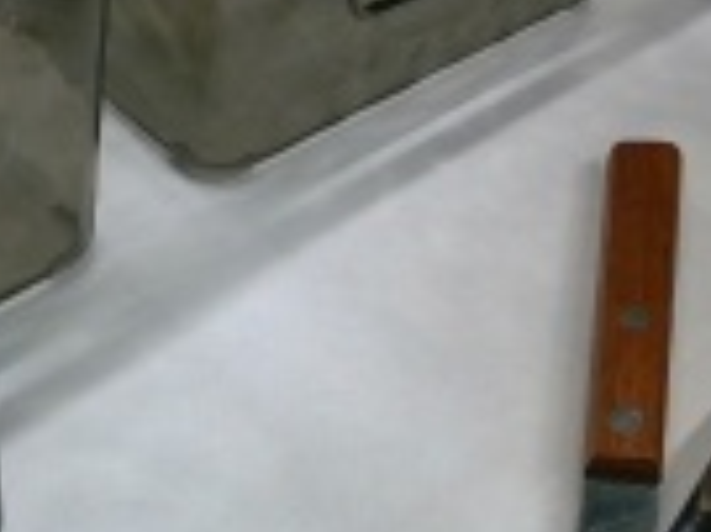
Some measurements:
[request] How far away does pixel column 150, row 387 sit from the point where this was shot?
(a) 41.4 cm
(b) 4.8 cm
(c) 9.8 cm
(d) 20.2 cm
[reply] d
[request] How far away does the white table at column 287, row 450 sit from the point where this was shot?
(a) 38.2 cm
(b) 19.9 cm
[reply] b
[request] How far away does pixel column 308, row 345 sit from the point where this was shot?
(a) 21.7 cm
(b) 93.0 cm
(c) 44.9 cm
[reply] a
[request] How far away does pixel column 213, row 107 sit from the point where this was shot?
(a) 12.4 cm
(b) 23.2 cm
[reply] b
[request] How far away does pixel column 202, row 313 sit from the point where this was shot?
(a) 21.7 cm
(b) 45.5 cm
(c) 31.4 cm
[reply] a
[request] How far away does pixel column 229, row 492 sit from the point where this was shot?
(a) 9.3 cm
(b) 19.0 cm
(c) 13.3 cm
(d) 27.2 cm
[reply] b
